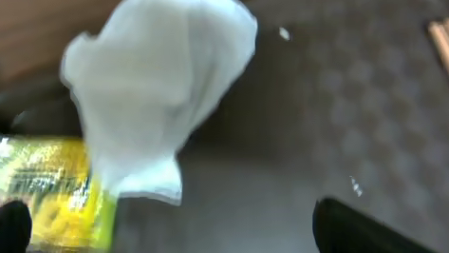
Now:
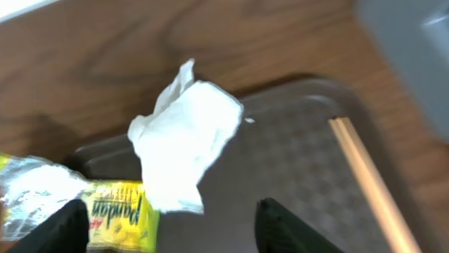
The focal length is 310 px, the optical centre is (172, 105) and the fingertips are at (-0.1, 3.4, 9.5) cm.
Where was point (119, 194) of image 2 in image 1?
[56, 162]
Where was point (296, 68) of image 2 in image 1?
out of view
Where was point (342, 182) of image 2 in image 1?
[443, 130]
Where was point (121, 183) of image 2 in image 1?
[61, 143]
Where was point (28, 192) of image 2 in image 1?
out of view
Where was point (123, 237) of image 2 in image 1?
[63, 227]
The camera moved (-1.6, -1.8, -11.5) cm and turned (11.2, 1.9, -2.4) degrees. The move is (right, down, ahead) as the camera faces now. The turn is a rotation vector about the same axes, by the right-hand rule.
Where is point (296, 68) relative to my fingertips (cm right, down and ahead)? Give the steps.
Match in image 1: out of view, so can't triangulate
Depth by eye ~ 30.9 cm
Right of the camera ~ 12.5 cm
Down from the camera ~ -3.6 cm
From the fingertips = (right, down, depth) - fingertips = (12.5, -3.6, 30.9) - (-0.1, 3.4, 9.5) = (12.6, -7.0, 21.4) cm
If I closed now, would that point be between the fingertips? no
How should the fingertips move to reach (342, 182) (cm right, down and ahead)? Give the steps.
Match in image 1: (443, 130)
Lens distortion: small
With the camera's turn undone = (443, 130) rotated by (-11.2, -1.9, 2.4) degrees = (433, 203)
Disparity in x = 433 - 342 = 91 px
Pixels from centre = 433 - 172 = 261 px
Depth = (focal length * move right - pixels from centre * move ahead) / disparity = (310 * (-1.6) - 261 * (-11.5)) / 91 = (-496 - (-3001.5)) / 91 = 2505.5 / 91 = 27.5 cm
Right of the camera ~ 15.3 cm
Down from the camera ~ 6.9 cm
From the fingertips = (right, down, depth) - fingertips = (15.3, 6.9, 27.5) - (-0.1, 3.4, 9.5) = (15.4, 3.5, 18.0) cm
If I closed now, would that point be between the fingertips? no
